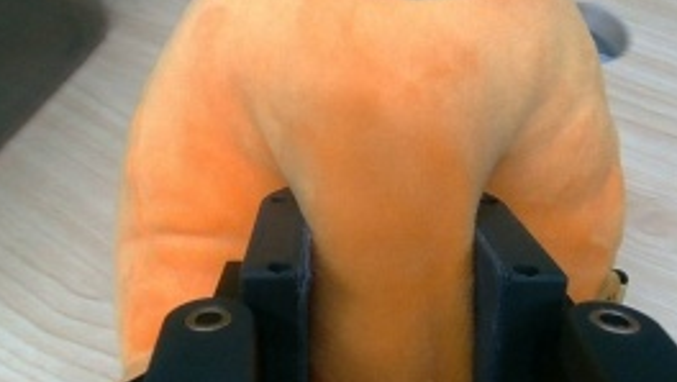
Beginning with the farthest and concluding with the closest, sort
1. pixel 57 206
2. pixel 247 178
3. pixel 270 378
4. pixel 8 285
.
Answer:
pixel 57 206 > pixel 8 285 > pixel 247 178 > pixel 270 378

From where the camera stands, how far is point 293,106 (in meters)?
0.085

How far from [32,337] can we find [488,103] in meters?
0.215

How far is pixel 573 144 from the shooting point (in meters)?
0.107

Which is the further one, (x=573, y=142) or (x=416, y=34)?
(x=573, y=142)

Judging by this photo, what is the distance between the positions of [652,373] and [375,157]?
4.4 centimetres

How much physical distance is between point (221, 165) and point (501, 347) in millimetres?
53

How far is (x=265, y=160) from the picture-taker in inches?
3.73

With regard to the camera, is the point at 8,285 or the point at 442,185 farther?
the point at 8,285

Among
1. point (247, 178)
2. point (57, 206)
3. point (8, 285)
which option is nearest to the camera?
point (247, 178)

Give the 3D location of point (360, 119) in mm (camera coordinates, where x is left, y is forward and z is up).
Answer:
(-3, 83, 11)

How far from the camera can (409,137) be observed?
84mm

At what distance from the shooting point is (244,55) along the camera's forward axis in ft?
0.293

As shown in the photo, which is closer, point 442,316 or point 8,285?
point 442,316

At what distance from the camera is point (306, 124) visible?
0.085m

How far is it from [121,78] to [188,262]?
0.230m

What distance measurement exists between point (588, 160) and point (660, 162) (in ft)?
0.640

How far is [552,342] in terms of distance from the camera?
0.255 feet

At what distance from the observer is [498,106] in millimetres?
91

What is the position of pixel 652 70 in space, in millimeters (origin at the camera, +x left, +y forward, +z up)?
(-169, 306, 65)

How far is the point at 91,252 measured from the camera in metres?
0.244

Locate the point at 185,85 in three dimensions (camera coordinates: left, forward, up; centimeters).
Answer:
(2.6, 9.5, 1.8)
